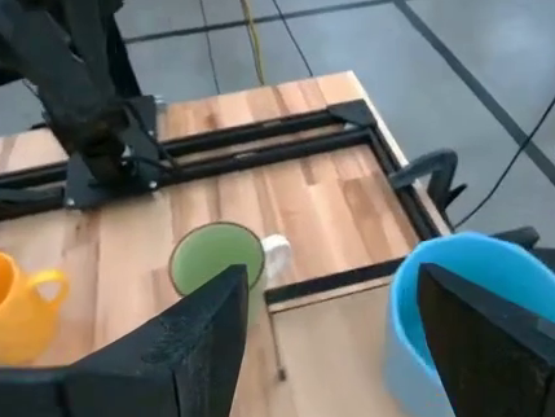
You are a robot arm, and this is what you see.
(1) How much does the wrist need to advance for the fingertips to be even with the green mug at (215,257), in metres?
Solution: Estimated 0.276 metres.
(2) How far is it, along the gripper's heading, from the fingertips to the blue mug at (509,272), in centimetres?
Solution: 10.5 centimetres more.
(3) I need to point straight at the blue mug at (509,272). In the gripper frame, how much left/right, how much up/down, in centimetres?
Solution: The in-plane displacement from the gripper axis to the blue mug at (509,272) amounts to 10.3 centimetres right and 5.7 centimetres down.
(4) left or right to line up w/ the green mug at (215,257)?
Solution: Going by the photo, left.
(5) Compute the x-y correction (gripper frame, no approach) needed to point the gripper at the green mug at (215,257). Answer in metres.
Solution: Move the gripper 0.094 metres left and 0.136 metres down.
